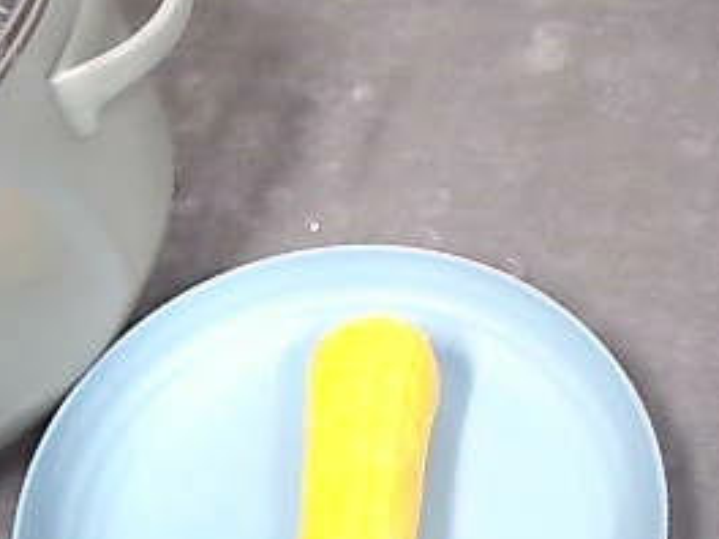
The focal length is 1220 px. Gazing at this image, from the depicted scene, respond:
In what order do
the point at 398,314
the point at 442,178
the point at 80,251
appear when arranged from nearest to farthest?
1. the point at 80,251
2. the point at 398,314
3. the point at 442,178

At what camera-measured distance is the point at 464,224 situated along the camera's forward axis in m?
0.457

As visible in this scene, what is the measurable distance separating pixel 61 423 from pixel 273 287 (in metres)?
0.087

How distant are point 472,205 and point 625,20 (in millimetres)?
108

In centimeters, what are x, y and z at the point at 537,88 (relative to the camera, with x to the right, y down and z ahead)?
(6.9, -7.0, 49.4)

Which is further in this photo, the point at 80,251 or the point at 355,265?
the point at 355,265

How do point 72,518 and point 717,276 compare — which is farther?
point 717,276

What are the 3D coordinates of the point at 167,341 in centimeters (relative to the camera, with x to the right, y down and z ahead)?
(-6.6, 2.5, 42.1)

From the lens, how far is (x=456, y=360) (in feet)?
1.355

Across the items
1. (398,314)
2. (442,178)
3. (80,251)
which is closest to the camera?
(80,251)

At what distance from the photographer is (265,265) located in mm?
427

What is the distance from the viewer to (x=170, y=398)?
418 millimetres

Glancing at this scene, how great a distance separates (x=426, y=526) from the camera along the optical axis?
0.378 meters

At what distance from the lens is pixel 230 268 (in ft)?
1.518

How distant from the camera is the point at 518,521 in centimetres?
37.5

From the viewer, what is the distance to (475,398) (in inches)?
15.90

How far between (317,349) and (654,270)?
0.406 feet

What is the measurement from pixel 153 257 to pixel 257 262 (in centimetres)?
3.8

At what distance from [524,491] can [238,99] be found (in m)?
0.221

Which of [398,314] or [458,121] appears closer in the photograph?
[398,314]

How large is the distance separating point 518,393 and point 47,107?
172mm

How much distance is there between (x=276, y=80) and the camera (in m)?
0.522

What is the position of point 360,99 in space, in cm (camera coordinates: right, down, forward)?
(0.0, -6.8, 50.7)
